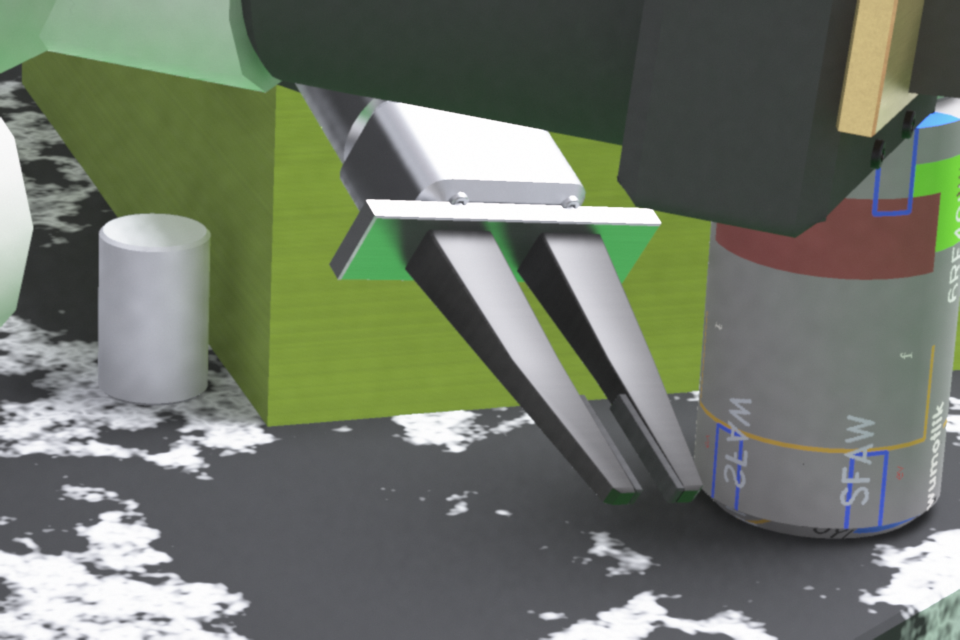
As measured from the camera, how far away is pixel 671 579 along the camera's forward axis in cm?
102.1

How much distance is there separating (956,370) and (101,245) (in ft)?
0.991

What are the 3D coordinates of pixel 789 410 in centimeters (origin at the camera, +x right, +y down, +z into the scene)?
(9.3, 2.7, 103.7)

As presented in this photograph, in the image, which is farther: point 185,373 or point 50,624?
point 185,373

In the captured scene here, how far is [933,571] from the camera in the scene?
1.035 meters

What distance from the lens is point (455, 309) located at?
79.9 centimetres

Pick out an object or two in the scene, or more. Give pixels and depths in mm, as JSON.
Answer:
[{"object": "jar", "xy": [837, 352], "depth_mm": 1027}]

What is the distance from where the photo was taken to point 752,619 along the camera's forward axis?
0.997m

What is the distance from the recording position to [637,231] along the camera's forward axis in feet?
2.761

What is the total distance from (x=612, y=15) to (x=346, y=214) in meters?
0.551

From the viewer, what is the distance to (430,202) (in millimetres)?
805

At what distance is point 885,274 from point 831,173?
19.80 inches

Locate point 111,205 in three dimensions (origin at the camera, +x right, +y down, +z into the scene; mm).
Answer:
(-142, -44, 1321)

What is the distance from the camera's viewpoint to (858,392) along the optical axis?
3.386ft

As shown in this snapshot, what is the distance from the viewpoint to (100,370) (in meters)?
1.138

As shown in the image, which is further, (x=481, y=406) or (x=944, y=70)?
(x=481, y=406)

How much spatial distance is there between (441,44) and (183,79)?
0.637m

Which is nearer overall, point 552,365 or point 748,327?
point 552,365
